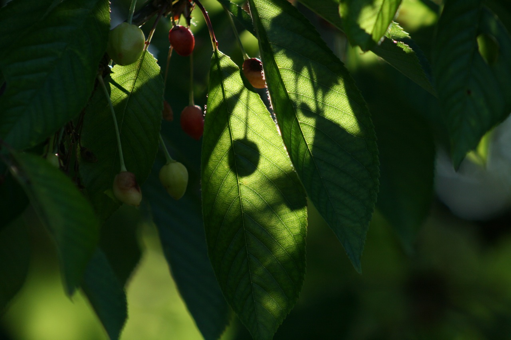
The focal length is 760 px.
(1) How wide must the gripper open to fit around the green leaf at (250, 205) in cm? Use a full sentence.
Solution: The width of the green leaf at (250, 205) is 3.6 centimeters.
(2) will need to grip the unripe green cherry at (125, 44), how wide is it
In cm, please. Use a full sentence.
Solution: The true width of the unripe green cherry at (125, 44) is 1.3 centimeters.
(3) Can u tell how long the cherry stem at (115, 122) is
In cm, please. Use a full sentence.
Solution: Measured along its longest side, the cherry stem at (115, 122) is about 3.6 centimeters.
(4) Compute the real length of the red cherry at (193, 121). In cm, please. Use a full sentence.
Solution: The estimated length of the red cherry at (193, 121) is 1.5 centimeters.
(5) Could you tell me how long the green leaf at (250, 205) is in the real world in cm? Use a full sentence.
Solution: The maximum extent of the green leaf at (250, 205) is roughly 10.2 centimeters.
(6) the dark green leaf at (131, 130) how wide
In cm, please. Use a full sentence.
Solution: The width across the dark green leaf at (131, 130) works out to 2.9 centimeters.
